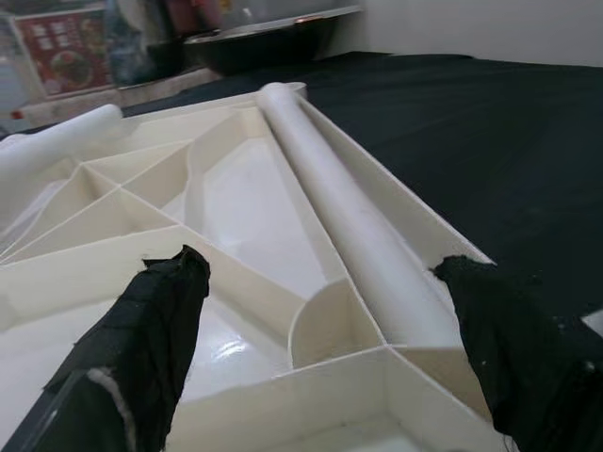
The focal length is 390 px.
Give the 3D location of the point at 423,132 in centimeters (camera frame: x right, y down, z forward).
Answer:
(11.7, -9.6, 37.9)

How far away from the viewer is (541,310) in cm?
6.8

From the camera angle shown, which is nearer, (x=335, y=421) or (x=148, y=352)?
(x=148, y=352)

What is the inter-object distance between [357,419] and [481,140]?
11.70 inches

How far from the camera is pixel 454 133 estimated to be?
0.367m

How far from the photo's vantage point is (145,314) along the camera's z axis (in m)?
0.067

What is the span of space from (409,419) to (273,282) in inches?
2.69

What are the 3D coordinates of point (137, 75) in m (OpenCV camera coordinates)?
(-0.427, -0.389, 0.961)

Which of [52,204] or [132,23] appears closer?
[52,204]

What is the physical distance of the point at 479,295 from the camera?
8.4cm

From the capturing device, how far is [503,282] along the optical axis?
7.8cm

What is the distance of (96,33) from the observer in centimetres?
92.0

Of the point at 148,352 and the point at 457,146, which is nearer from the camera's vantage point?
the point at 148,352

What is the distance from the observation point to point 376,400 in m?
0.121

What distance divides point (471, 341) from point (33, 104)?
1.135 m

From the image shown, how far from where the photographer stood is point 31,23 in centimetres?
87.9

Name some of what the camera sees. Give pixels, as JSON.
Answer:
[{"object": "corner socket", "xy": [330, 320]}]

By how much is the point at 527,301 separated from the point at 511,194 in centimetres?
21.4
